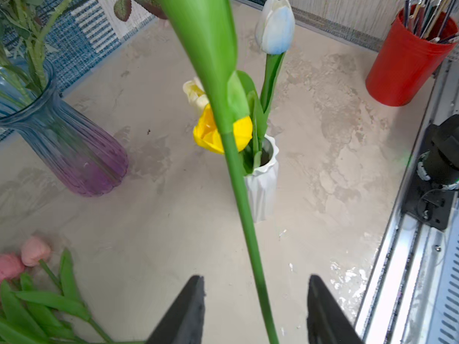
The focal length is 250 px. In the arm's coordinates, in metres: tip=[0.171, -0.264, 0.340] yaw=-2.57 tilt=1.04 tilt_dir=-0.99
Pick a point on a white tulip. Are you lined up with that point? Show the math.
White tulip: at (276, 26)
Where the gripper would land if lowered straight down: (264, 312)
Gap right in the image ≈ 0.016 m
Gap up in the image ≈ 0.186 m
Image right, in the arm's axes = (cos(yaw), sin(yaw)) = (cos(-2.57), sin(-2.57)) = (-0.841, -0.541)
Image up, in the arm's axes = (-sin(yaw), cos(yaw)) = (0.541, -0.841)
Move = gap right * image right + gap up * image up = 0.016 * (-0.841, -0.541) + 0.186 * (0.541, -0.841) = (0.087, -0.165) m
Goal = tip + move = (0.171, -0.264) + (0.087, -0.165) = (0.258, -0.429) m
Distance to move = sqrt(0.087^2 + (-0.165)^2) = 0.187 m
Lined up (within 0.02 m)? 0.187 >= 0.02, so no
